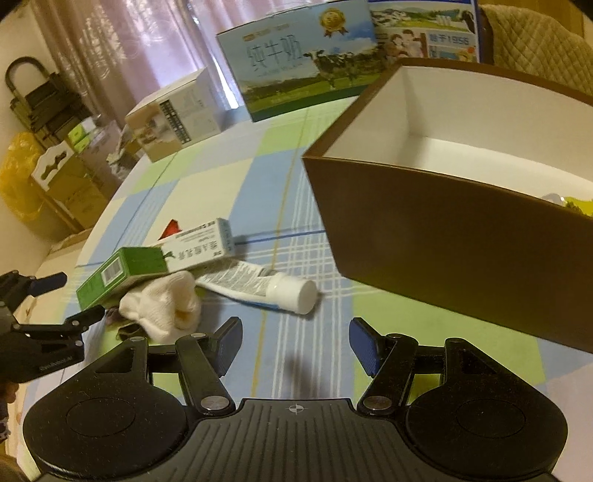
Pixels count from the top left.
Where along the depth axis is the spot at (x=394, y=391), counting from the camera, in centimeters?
Around 6.1 centimeters.
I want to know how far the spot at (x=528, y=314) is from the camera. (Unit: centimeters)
Maybe 13.4 centimeters.
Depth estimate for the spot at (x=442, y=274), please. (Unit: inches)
It's about 6.3 inches away.
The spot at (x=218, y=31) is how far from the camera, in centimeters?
Its depth is about 101.6 centimeters.
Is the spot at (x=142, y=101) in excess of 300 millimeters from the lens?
yes
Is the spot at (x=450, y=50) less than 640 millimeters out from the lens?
yes
